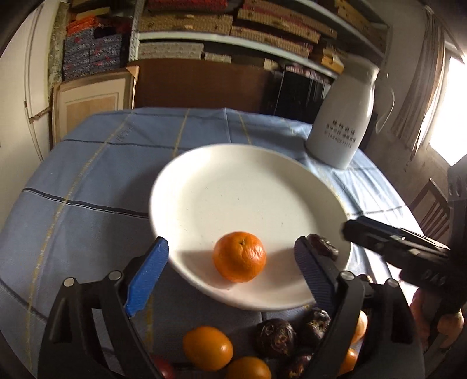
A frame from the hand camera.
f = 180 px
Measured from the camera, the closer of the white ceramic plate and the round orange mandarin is the round orange mandarin.
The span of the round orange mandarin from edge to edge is 4.3 centimetres.
